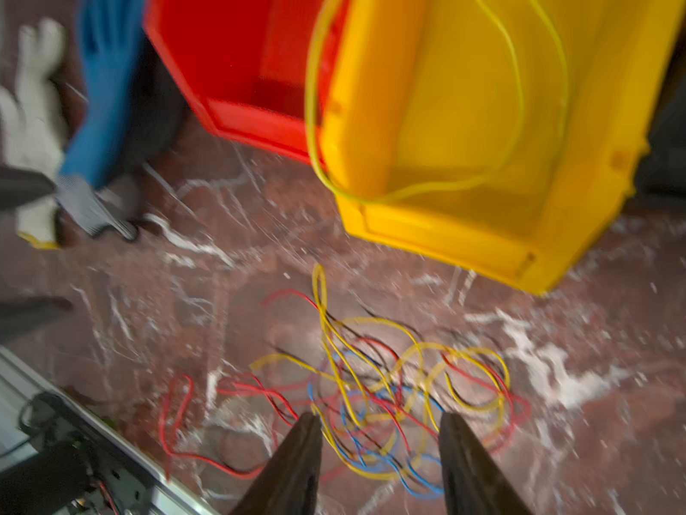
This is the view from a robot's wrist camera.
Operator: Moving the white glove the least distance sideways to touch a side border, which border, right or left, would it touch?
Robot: left
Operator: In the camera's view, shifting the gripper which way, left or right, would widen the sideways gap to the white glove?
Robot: right
